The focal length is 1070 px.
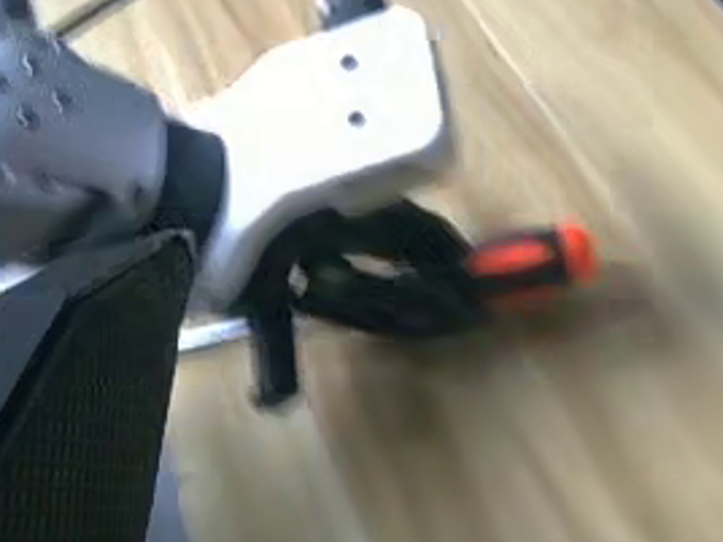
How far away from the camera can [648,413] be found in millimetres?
355

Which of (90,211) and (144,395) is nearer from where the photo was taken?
(144,395)

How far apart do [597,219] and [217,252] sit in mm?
161

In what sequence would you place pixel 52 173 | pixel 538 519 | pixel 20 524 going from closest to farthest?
1. pixel 20 524
2. pixel 52 173
3. pixel 538 519

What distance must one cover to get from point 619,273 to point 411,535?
0.119 m

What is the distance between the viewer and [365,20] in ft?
0.988

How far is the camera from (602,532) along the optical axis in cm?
33.8

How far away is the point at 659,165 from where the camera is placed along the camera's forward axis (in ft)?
1.339

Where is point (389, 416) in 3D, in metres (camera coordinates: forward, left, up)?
(0.376, -0.011, -0.050)

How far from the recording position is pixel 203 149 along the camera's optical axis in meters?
0.310

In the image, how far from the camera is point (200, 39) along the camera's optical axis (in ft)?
1.679

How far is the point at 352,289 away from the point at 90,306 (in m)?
0.265

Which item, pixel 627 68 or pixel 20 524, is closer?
pixel 20 524

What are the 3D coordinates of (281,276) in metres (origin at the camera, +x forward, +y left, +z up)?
(0.328, 0.023, -0.001)

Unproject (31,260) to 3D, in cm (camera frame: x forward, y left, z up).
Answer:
(30.2, 9.0, 0.4)

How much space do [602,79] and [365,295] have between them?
0.529 feet

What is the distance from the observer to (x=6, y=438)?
71 millimetres

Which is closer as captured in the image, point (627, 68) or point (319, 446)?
point (319, 446)

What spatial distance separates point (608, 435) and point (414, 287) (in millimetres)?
81

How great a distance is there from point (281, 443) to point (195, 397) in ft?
0.131

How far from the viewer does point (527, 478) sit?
353 millimetres

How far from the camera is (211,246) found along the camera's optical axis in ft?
1.019

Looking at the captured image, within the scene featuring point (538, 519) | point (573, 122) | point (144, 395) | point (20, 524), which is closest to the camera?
point (20, 524)
